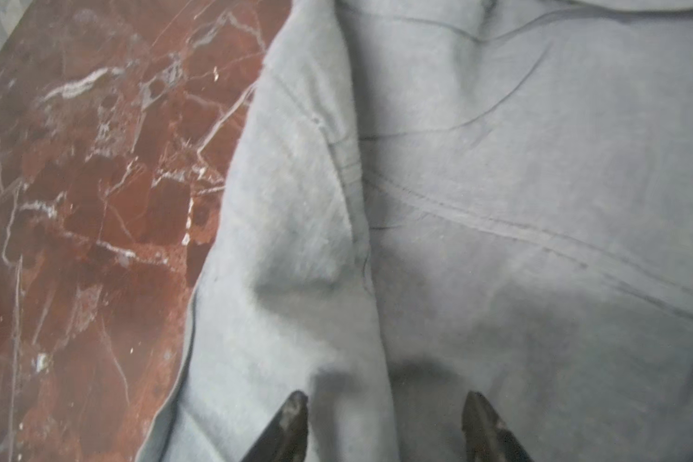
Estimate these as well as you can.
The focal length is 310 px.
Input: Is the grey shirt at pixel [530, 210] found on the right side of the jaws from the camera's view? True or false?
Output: True
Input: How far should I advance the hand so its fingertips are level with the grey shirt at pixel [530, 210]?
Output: ~0.043 m
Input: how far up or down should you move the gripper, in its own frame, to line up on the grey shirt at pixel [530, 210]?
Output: 0.041 m up
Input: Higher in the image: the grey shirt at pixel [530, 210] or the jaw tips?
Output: The grey shirt at pixel [530, 210]
